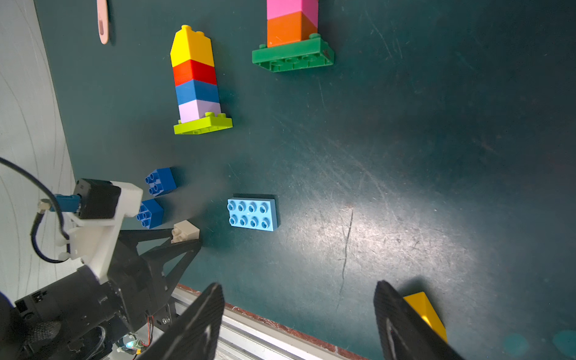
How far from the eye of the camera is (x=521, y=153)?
12.8cm

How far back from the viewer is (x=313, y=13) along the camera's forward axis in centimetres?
16.9

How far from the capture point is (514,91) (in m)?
0.125

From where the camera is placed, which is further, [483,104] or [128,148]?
[128,148]

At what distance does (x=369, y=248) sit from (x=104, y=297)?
266 mm

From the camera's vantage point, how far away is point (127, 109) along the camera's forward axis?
362mm

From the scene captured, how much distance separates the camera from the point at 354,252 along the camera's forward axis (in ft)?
0.638

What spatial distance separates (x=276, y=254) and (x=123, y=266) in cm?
16.3

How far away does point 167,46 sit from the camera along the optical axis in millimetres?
285

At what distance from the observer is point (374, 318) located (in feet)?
0.637

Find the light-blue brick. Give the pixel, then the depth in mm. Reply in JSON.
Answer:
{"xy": [253, 214], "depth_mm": 237}

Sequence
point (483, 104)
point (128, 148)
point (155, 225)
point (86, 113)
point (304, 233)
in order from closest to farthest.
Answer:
point (483, 104), point (304, 233), point (155, 225), point (128, 148), point (86, 113)

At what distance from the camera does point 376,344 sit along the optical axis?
0.197 meters

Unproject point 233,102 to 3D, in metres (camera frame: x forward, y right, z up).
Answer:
(0.241, -0.063, 0.084)

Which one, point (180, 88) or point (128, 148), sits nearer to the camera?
point (180, 88)

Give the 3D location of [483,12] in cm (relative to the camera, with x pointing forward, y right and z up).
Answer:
(12.7, 12.5, 10.0)

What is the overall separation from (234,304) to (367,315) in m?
0.186

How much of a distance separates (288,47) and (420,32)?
95 mm
